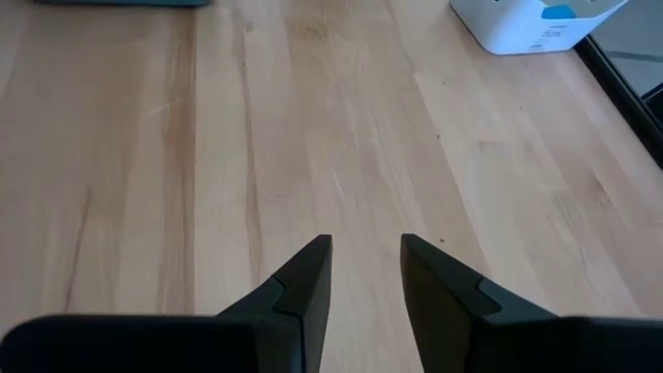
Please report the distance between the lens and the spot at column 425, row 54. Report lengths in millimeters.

The camera is 412 millimeters from the spot at column 425, row 54.

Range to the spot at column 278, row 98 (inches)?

12.7 inches.

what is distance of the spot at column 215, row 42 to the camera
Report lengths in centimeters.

Depth: 33.9 centimeters.

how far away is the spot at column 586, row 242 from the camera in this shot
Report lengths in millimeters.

The spot at column 586, row 242 sits about 326 millimeters away.

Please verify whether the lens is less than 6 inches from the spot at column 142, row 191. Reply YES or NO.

NO

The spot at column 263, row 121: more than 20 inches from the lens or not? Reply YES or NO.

NO

